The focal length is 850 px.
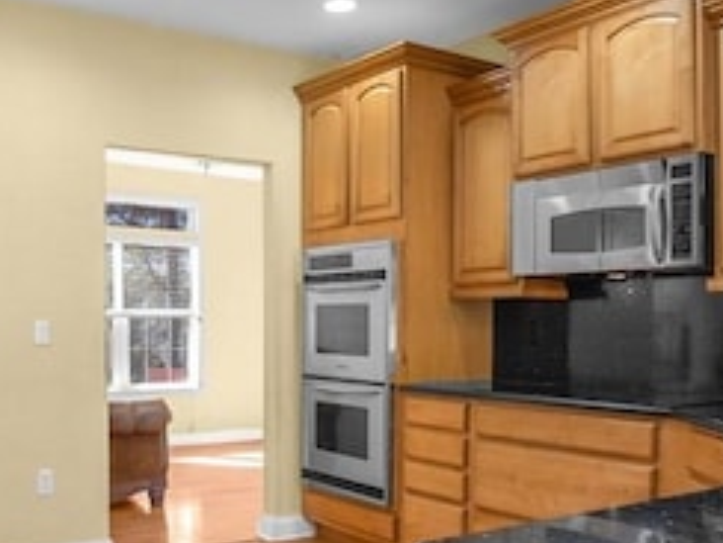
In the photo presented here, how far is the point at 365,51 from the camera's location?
16.4 ft

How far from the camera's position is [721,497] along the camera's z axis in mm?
1404

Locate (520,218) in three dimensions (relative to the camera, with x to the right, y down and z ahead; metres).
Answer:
(0.69, -0.23, 3.91)

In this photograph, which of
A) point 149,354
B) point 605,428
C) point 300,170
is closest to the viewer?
point 605,428

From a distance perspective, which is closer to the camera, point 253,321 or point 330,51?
point 330,51

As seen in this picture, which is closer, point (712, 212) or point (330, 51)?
point (712, 212)

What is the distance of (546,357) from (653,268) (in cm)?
105

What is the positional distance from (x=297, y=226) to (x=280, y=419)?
109 cm

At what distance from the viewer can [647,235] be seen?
337 centimetres

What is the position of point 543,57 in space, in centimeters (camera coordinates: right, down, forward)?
(76, -89, 378)

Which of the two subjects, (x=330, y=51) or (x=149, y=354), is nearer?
(x=330, y=51)

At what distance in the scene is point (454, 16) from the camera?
446cm

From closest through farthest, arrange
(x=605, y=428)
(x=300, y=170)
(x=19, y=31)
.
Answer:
(x=605, y=428) < (x=19, y=31) < (x=300, y=170)

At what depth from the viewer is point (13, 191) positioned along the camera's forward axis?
3.92 m

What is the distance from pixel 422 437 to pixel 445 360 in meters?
0.49

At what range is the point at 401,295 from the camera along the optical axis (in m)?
4.20

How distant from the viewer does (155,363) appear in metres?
8.12

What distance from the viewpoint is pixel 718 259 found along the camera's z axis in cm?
330

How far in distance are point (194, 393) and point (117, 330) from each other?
1.00 m

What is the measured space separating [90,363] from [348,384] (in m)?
1.31

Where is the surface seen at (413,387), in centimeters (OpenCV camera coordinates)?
(24, 56, 410)

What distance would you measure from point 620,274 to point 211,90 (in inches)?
89.5

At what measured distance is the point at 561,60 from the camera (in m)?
3.71
